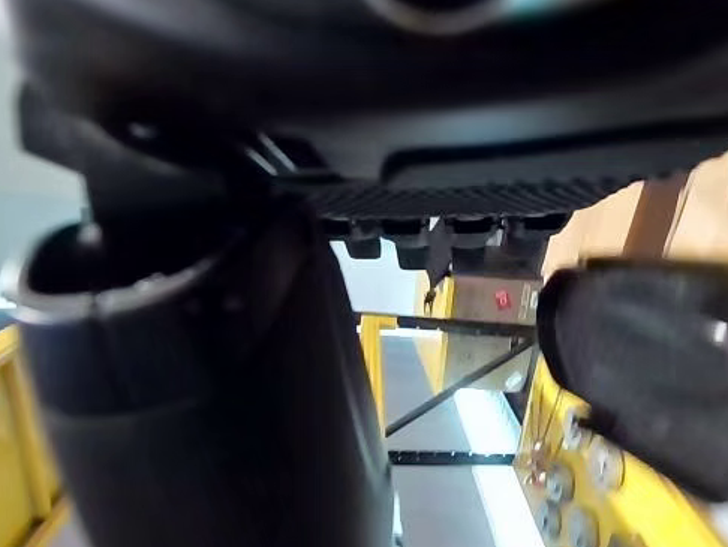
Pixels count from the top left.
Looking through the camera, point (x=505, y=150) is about 61 mm away.
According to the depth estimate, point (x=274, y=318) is 61 mm from the camera.
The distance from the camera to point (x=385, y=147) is 62 mm.
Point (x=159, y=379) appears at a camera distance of 53 mm.
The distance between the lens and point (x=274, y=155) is 64 mm.
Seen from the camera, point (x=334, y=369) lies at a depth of 69 mm.
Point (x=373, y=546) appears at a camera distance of 73 mm.
